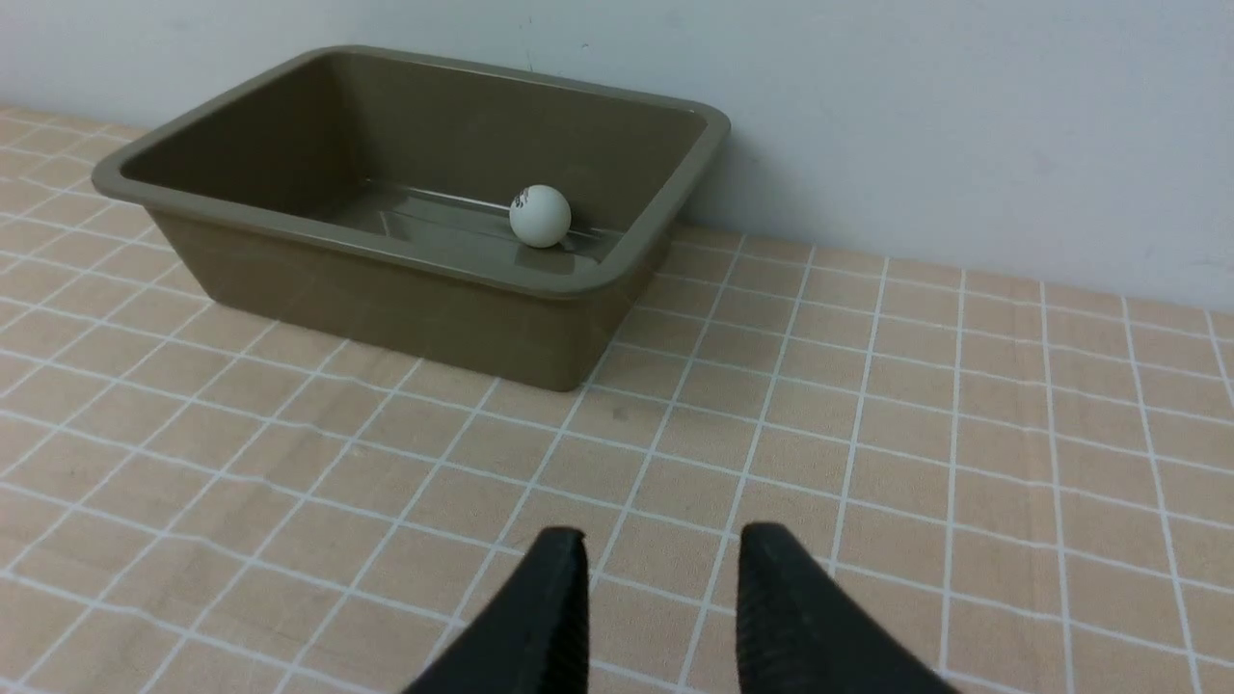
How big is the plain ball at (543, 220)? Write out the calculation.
True size ≈ 4.0 cm
Opposite edges: (518, 194), (562, 239)
Size in the image = √((562 − 518)² + (239 − 194)²) = 63 px
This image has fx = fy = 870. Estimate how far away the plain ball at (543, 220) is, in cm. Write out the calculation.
Distance from the camera = focal length × true size / size in the image = 870 × 4.0 / 63 = 55.2 cm
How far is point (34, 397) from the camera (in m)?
0.462
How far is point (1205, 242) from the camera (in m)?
0.523
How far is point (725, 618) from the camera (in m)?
0.359
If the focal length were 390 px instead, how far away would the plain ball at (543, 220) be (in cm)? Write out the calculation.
Distance from the camera = focal length × true size / size in the image = 390 × 4.0 / 63 = 24.8 cm
